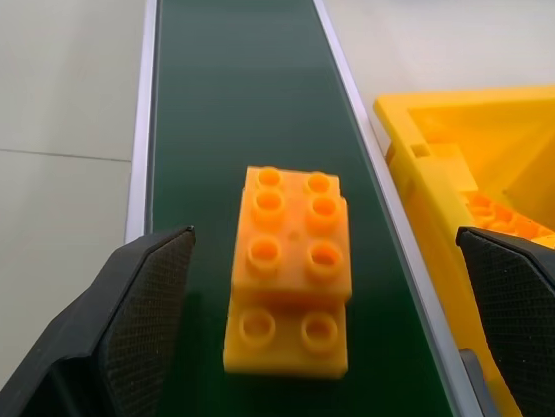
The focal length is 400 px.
Input: Straight-line distance, pixel [322, 326] to pixel [176, 119]? [mm]
Output: The distance is about 97mm.
Input: Does the block at pixel [291, 266] sit beyond the 50mm mark from the camera? Don't guess: give 'none' if it isn't shown.
Output: Yes.
